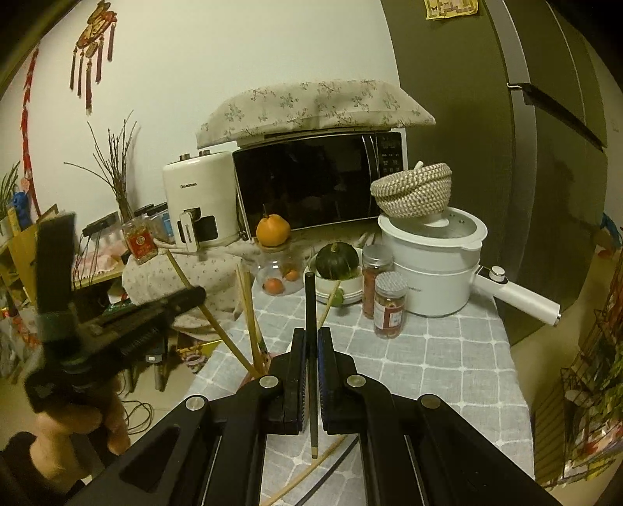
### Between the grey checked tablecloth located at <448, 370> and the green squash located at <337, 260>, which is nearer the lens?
the grey checked tablecloth

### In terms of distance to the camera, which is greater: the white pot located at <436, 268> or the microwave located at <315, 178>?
the microwave

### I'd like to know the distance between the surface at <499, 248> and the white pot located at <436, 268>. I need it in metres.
0.280 metres

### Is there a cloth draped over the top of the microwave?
Yes, a patterned cloth

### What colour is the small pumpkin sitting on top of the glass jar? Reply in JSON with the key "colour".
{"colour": "orange"}

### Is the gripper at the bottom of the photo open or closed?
Nearly closed

